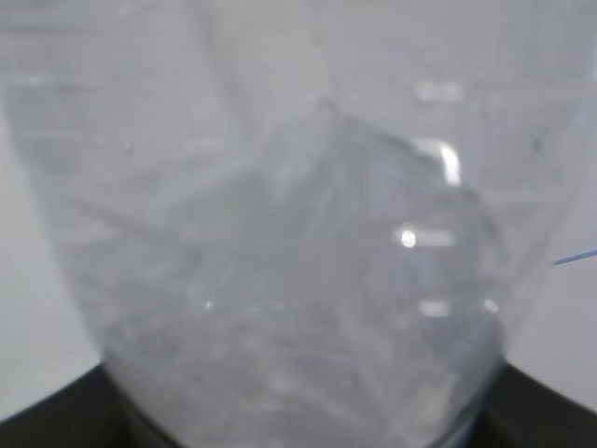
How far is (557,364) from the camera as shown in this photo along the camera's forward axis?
36.6 cm
